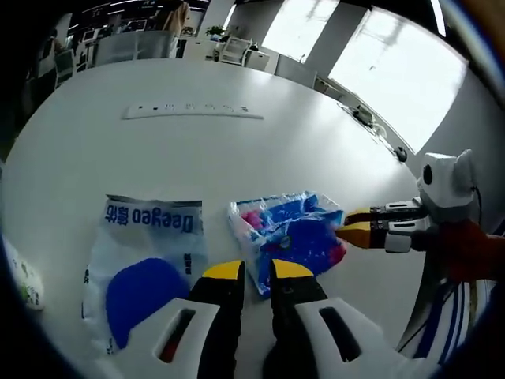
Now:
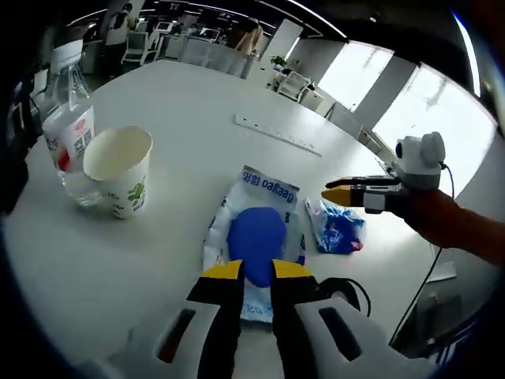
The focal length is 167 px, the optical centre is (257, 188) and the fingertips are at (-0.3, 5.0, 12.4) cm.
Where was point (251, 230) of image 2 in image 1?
[132, 301]
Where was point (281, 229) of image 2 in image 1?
[180, 285]
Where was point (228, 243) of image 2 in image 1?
[110, 327]
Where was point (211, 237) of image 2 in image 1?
[91, 326]
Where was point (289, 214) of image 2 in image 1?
[189, 257]
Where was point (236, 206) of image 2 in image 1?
[105, 271]
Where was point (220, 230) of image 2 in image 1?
[96, 315]
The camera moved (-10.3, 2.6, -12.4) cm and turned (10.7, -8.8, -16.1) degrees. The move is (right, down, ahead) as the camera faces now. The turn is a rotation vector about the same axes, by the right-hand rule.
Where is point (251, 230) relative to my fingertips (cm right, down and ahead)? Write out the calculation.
In image 1: (132, 301)
Lens distortion: too large to triangulate
Depth by eye ≈ 19.7 cm
Right of the camera = (x - centre x) · depth / focal length = (251 - 257) · 19.7 / 167 = -0.7 cm
Down from the camera = (y - centre y) · depth / focal length = (230 - 188) · 19.7 / 167 = 5.0 cm
Offset = (right, down, depth) - fingertips = (-0.7, 5.0, 19.7) - (-0.3, 5.0, 12.4) = (-0.4, 0.0, 7.3) cm
Between the fingers? no
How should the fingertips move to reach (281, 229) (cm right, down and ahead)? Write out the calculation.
In image 1: (180, 285)
Lens distortion: too large to triangulate
Depth by eye ≈ 22.1 cm
Right of the camera ≈ 3.3 cm
Down from the camera ≈ 5.6 cm
Offset = (right, down, depth) - fingertips = (3.3, 5.6, 22.1) - (-0.3, 5.0, 12.4) = (3.6, 0.6, 9.7) cm
Between the fingers? no
